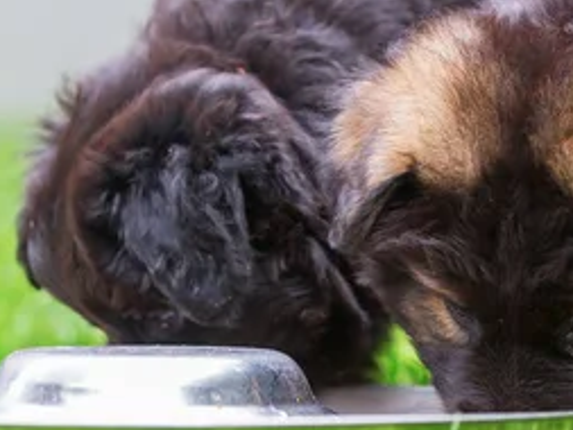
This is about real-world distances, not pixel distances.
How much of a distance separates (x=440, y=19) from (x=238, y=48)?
0.44m

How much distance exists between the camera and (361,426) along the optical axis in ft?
7.14

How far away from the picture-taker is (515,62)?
260 centimetres

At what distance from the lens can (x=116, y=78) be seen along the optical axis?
321 cm

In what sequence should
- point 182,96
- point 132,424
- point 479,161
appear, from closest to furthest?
point 132,424 → point 479,161 → point 182,96

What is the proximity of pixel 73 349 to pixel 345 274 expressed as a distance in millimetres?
619

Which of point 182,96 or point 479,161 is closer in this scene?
point 479,161

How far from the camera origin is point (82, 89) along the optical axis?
327 centimetres

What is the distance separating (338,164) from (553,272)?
39 cm

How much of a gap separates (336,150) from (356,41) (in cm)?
48

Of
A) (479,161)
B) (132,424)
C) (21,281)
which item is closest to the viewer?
(132,424)

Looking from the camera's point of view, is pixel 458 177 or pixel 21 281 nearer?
pixel 458 177

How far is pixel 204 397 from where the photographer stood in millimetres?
2474

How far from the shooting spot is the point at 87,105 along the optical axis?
3198 millimetres

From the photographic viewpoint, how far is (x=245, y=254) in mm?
2938

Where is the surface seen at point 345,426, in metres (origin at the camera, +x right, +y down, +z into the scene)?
(0.06, 0.23, 2.16)

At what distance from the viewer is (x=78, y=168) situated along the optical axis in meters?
3.05

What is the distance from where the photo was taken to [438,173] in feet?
8.47

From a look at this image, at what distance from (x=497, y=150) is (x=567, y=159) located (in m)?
0.11

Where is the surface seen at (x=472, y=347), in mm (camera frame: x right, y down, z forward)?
(248, 177, 2611)

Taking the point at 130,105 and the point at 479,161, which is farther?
the point at 130,105

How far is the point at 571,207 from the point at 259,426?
59 centimetres

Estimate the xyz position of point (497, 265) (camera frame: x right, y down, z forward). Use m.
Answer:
(0.27, 0.07, 2.54)
